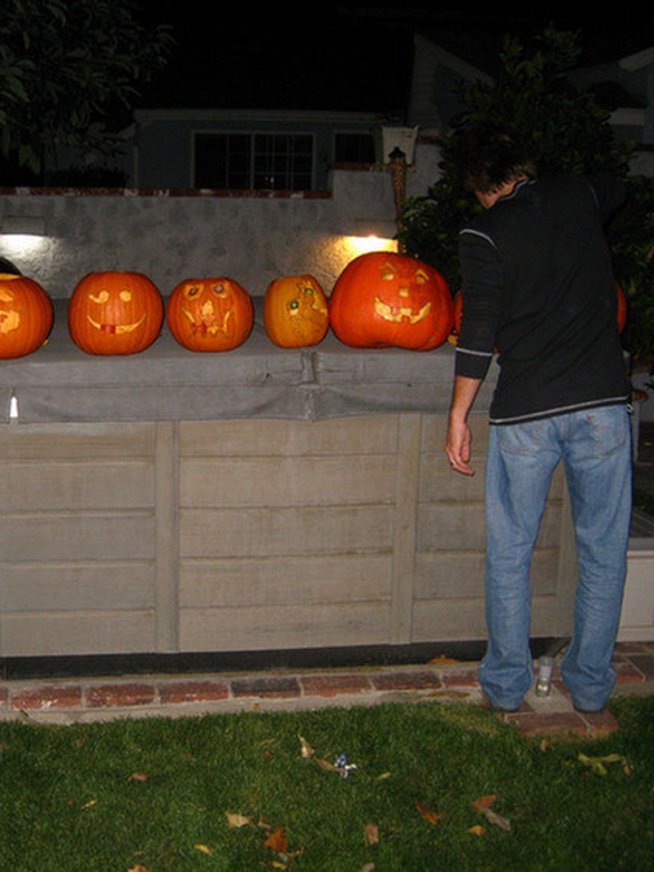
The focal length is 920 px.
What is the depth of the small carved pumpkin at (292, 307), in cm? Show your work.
Endpoints: (295, 276), (295, 348)
True span: about 30.8 cm
Span in pixels = 348 - 276 = 72 px
Distance from the camera = focal length * true span / span in pixels = 920 * 30.8 / 72 = 393.6 cm
